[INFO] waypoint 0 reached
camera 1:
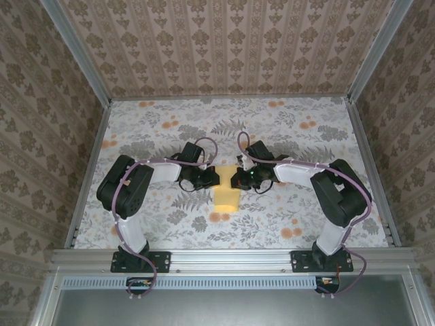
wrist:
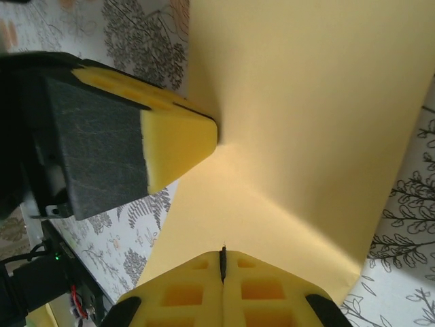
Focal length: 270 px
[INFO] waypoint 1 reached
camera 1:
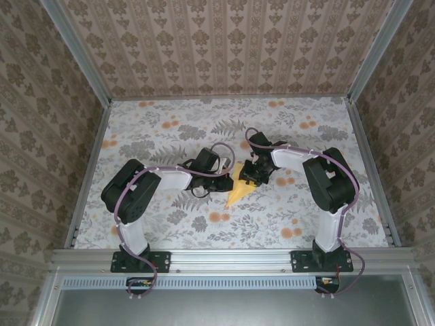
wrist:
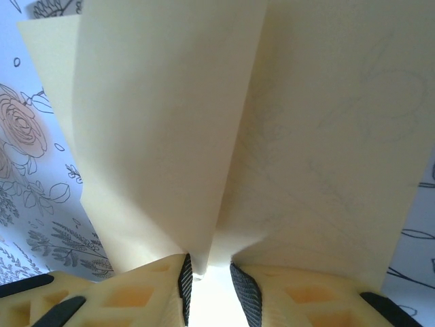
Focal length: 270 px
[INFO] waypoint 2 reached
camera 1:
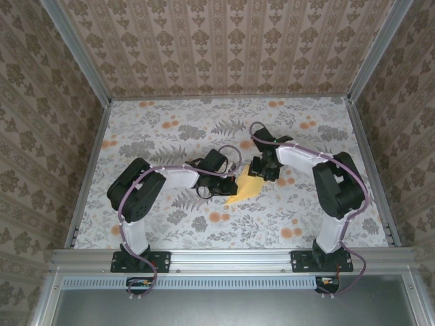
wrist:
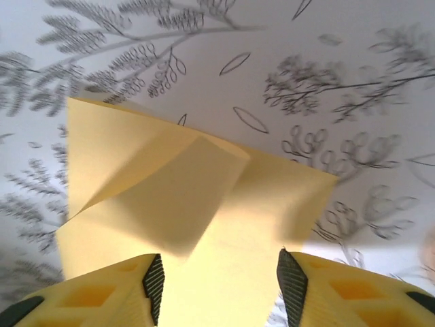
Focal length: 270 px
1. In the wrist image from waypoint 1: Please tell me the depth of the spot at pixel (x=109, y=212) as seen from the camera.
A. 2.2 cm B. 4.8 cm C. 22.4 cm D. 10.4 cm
D
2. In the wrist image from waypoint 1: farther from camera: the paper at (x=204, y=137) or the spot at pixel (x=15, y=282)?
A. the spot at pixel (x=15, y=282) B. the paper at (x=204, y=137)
A
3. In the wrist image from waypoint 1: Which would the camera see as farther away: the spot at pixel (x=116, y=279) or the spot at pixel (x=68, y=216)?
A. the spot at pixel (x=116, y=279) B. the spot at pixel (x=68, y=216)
B
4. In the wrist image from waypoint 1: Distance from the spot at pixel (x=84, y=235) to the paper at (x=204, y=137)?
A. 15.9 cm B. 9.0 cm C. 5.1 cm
B
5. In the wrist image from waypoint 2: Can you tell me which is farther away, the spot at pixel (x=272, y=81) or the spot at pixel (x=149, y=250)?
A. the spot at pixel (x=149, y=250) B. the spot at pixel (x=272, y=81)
A
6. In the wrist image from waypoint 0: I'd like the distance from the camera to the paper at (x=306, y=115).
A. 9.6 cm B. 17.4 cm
A
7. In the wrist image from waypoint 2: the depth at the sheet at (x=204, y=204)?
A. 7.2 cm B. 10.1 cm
B
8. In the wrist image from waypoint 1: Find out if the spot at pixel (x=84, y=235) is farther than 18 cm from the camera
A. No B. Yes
A
